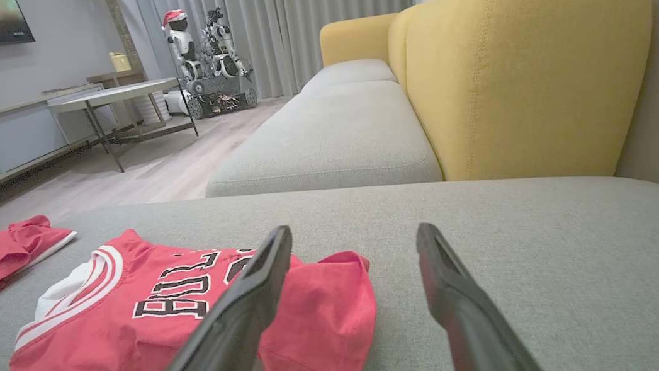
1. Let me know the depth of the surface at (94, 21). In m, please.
3.07 metres.
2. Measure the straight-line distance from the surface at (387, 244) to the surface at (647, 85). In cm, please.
56 centimetres.
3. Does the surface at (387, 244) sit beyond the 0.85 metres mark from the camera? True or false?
False.
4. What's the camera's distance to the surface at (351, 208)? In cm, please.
44 centimetres.
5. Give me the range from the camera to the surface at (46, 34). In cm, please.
261 centimetres.
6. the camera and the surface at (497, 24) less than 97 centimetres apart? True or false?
True.
